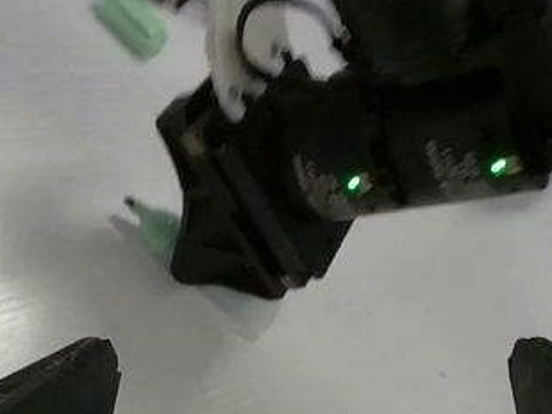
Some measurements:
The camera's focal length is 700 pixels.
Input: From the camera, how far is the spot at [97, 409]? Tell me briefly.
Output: Approximately 13.9 centimeters.
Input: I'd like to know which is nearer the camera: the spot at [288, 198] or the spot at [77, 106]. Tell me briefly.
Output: Should be the spot at [288, 198].
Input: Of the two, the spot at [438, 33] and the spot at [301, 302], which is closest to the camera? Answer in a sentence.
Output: The spot at [438, 33] is closest.
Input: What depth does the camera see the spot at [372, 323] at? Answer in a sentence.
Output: It's roughly 43.8 centimeters from the lens.
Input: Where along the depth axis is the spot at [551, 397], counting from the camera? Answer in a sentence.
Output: It's roughly 11.6 centimeters from the lens.
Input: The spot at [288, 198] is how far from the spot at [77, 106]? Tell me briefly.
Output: Straight line: 16.8 centimeters.
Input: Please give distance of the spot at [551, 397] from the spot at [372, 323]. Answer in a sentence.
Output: I'd say 32.5 centimeters.
